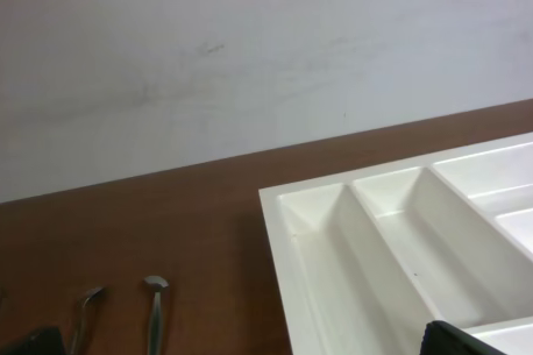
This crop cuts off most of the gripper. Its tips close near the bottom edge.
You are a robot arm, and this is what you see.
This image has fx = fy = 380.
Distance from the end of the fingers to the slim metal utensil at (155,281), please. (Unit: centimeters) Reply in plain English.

Distance from the fingertips to the slim metal utensil at (155,281): 31.3 centimetres.

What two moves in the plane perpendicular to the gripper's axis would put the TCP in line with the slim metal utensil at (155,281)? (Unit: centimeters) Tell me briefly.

It's 9.4 centimetres left and 16.6 centimetres down.

